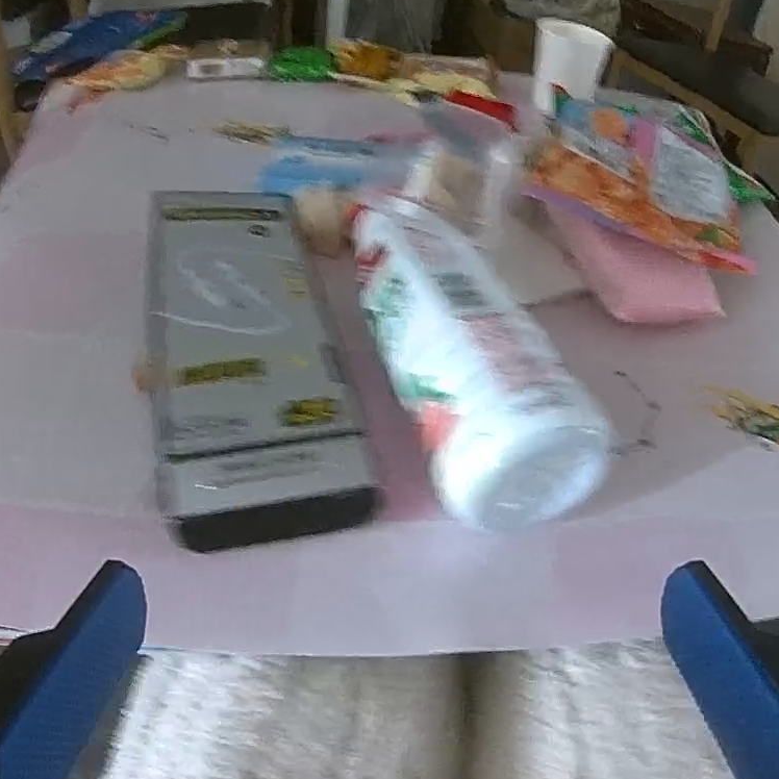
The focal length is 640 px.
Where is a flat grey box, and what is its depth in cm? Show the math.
Position in the image: (246, 352)
Endpoints: (141, 377), (335, 351)
Size in the image = sqrt((335 - 141)**2 + (377 - 351)**2) = 196 px
True size ~ 8.3 cm
Distance = focal length * true size / size in the image = 640 * 8.3 / 196 = 27.1 cm
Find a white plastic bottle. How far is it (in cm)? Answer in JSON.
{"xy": [480, 362], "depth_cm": 22.7}
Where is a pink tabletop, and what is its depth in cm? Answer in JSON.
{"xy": [709, 487], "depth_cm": 27.4}
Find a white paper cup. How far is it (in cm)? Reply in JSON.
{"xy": [569, 60], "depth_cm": 51.8}
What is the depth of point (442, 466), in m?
0.23
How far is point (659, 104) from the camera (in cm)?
64.7
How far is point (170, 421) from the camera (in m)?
0.24
